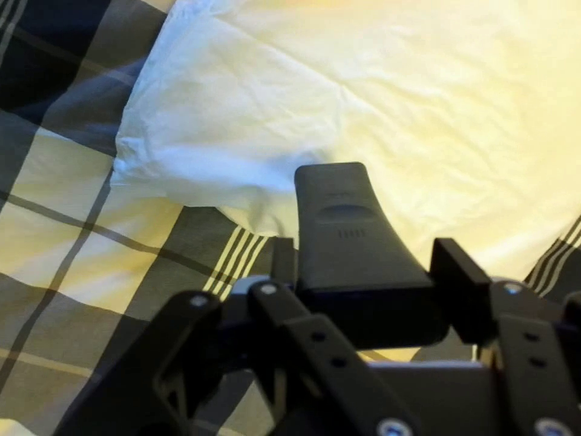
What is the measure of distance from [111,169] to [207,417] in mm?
288

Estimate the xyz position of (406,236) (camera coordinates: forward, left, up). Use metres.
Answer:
(0.413, -0.107, -0.017)

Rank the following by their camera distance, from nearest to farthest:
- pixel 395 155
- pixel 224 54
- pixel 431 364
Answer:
1. pixel 431 364
2. pixel 224 54
3. pixel 395 155

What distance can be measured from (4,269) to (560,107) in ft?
1.82

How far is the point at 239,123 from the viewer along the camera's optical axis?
37.3 cm

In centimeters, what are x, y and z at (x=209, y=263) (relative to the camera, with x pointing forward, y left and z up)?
(46.9, 8.7, -4.9)

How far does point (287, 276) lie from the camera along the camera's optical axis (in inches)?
5.27

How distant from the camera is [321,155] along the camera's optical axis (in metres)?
0.38

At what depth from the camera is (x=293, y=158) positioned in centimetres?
38.0

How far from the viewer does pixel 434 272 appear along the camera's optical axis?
16.2 centimetres

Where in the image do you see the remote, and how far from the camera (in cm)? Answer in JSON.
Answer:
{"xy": [342, 224], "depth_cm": 19.6}

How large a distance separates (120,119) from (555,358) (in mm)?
420

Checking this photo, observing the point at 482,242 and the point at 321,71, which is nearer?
the point at 321,71

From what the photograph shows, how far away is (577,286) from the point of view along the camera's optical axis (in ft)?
1.70

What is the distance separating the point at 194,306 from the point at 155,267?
1.217 ft

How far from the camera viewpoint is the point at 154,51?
0.39 m

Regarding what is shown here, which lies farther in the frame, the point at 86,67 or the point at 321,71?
the point at 86,67

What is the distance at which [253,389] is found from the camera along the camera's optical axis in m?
0.49
